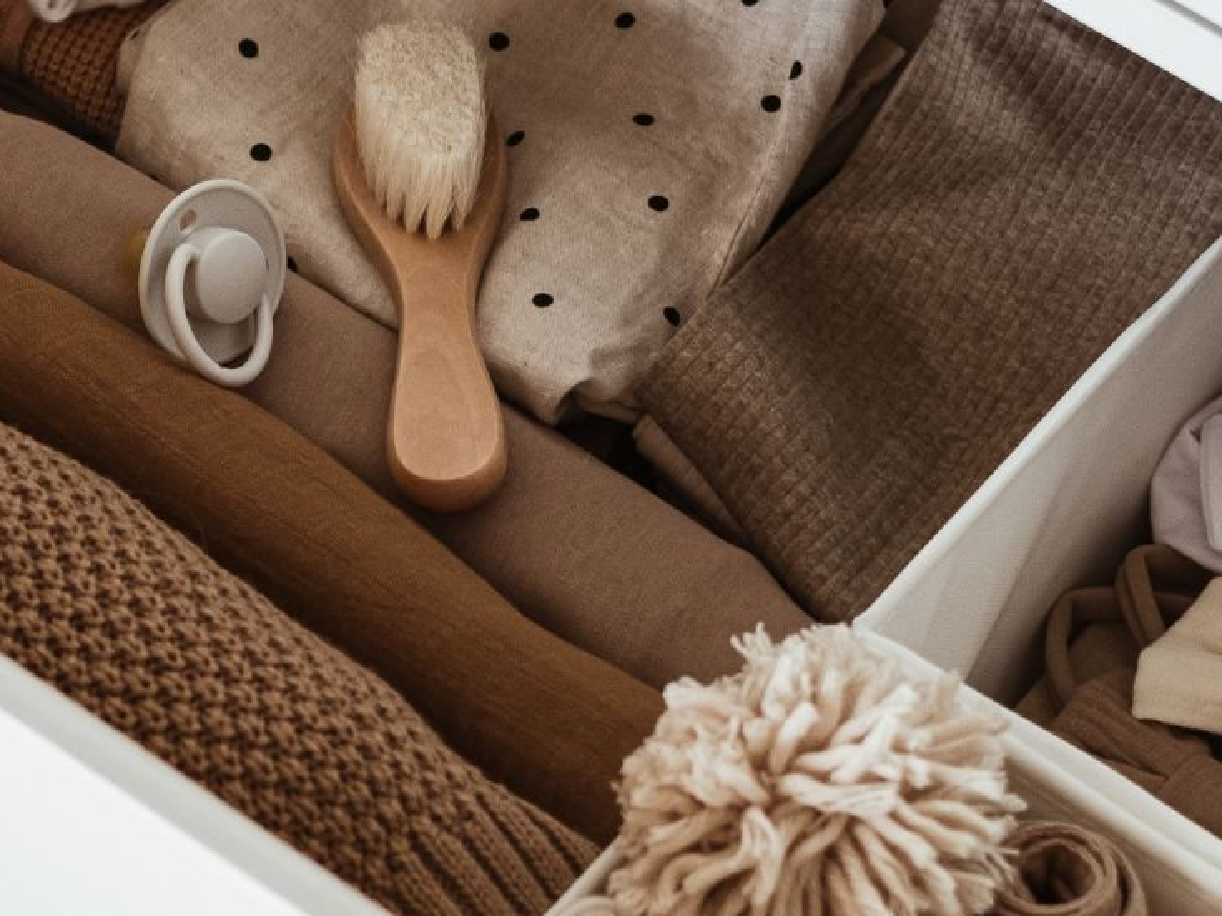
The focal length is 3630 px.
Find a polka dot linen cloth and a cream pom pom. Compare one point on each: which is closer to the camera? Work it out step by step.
Polka dot linen cloth: pixel (576, 39), depth ≈ 108.2 cm
Cream pom pom: pixel (805, 827), depth ≈ 84.0 cm
Compare the depths: 84.0 < 108.2
Closer to the camera: cream pom pom
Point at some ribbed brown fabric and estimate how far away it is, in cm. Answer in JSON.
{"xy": [945, 285], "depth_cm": 105.0}
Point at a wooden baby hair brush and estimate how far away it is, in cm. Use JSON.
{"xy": [429, 250], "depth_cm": 103.7}
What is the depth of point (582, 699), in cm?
94.8
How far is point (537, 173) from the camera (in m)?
1.060
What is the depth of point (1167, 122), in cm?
106.7
